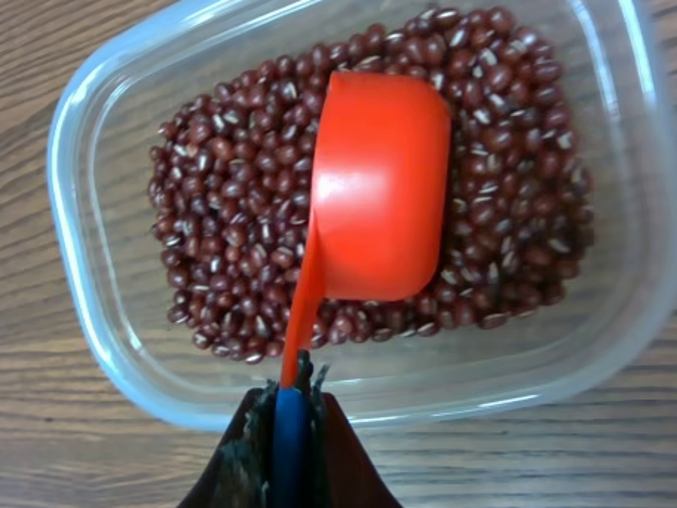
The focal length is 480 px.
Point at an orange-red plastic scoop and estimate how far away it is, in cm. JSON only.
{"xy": [379, 165], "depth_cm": 11.6}
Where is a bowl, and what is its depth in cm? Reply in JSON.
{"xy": [465, 373], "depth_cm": 18.3}
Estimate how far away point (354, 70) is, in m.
0.148
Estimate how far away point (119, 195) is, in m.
0.227
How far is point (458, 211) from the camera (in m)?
0.139
